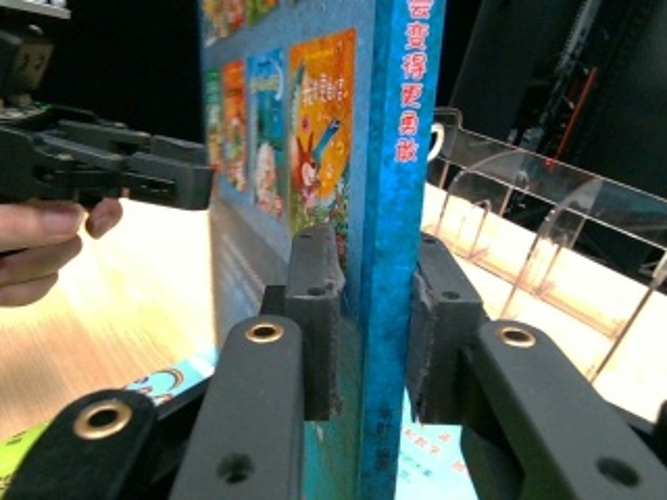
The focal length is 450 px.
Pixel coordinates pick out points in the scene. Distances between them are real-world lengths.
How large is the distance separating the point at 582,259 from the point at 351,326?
0.54 meters

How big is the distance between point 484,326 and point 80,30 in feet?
3.65

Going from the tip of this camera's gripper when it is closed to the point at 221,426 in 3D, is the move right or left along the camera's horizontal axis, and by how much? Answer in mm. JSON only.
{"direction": "left", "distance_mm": 20}

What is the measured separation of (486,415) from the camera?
0.07 metres

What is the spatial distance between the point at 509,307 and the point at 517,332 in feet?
1.07

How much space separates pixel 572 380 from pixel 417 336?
2.8cm

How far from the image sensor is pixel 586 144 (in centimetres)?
187.9

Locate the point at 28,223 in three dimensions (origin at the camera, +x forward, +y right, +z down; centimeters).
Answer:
(21.4, -14.7, -1.3)

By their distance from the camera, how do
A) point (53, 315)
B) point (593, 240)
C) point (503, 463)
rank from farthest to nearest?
point (593, 240)
point (53, 315)
point (503, 463)

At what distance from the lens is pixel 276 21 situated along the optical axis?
0.444 feet

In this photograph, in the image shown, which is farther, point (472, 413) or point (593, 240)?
point (593, 240)

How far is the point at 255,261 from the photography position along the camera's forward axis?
0.636 feet

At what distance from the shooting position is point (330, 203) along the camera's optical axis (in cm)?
9.9

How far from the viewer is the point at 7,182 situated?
0.20 meters

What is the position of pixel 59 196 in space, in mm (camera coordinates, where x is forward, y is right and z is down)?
(200, -123, -24)

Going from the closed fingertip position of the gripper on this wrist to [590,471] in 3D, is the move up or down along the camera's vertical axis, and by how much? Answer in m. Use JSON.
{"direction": "down", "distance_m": 0.017}

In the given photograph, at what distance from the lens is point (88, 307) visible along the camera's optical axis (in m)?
0.37

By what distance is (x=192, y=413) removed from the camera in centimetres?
6.8

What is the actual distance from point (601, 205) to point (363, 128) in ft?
1.40

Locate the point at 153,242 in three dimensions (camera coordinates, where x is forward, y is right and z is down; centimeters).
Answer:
(45.8, -18.4, -0.7)

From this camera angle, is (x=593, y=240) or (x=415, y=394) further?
(x=593, y=240)

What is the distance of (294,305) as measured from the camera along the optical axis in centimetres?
7.6

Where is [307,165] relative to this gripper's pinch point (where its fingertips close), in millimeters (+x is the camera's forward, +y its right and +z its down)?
(4, -14, -28)

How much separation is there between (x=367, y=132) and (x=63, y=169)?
17.0cm

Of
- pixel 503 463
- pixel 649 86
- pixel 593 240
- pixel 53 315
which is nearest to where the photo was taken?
pixel 503 463

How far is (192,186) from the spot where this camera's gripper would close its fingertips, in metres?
0.14

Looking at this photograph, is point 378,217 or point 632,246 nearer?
point 378,217
